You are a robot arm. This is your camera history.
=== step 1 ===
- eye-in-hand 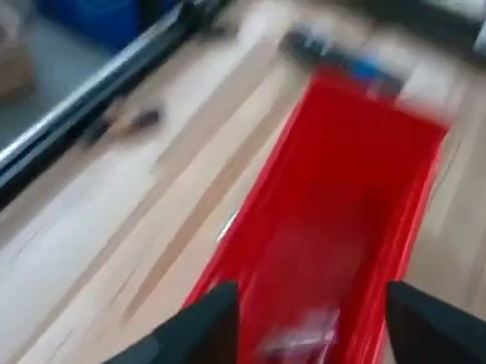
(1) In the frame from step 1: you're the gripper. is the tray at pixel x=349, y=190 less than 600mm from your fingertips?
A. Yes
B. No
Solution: A.
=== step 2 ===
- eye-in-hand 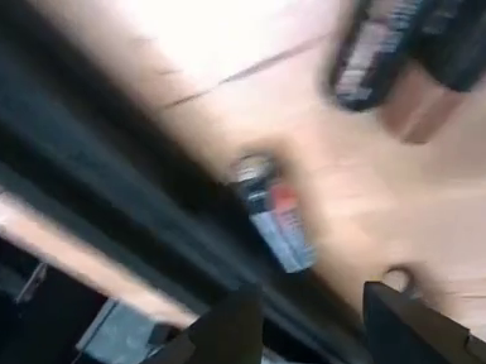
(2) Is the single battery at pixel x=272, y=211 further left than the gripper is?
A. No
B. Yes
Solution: B.
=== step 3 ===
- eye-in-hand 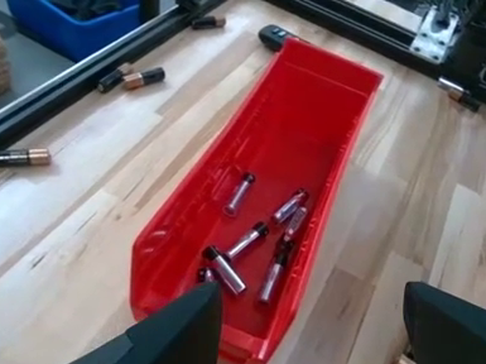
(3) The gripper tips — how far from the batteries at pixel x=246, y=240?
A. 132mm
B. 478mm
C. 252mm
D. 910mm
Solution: C.
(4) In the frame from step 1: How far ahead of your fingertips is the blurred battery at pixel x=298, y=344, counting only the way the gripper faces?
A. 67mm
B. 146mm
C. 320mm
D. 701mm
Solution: B.
